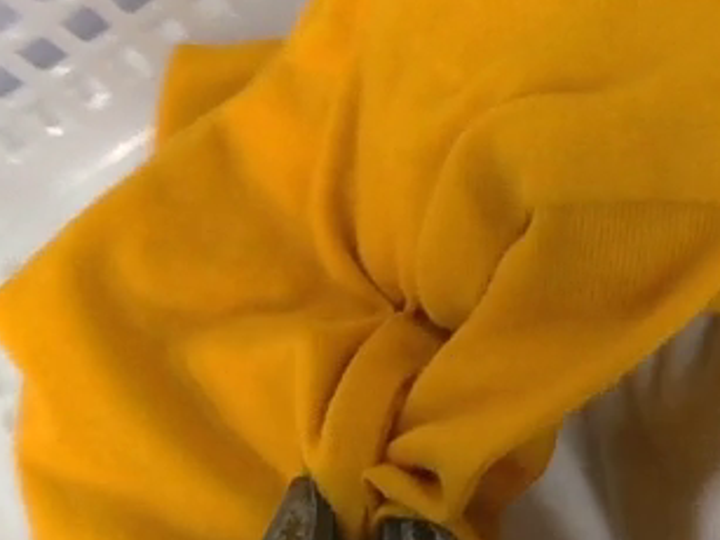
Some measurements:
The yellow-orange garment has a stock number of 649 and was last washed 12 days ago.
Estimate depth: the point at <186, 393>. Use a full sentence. The point at <186, 393> appears at a camera distance of 16.0 cm.
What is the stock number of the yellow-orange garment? The garment's stock number is 649.
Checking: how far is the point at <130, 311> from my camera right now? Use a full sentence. The z-distance from the camera to the point at <130, 311> is 16.6 cm.
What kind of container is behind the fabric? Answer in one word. Basket
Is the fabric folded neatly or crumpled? Crumpled and bunched up
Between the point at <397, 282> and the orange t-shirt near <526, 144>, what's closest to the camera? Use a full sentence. Comparing how far the point at <397, 282> and the orange t-shirt near <526, 144> are from the camera, the nearer is the orange t-shirt near <526, 144>.
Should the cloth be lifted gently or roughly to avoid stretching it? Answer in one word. Gently
